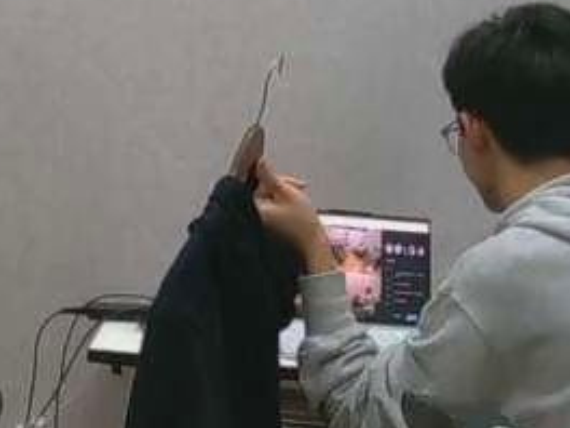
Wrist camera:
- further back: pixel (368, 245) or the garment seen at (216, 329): Pixel (368, 245)
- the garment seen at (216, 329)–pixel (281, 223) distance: 0.2 metres
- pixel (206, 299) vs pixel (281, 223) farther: Pixel (281, 223)
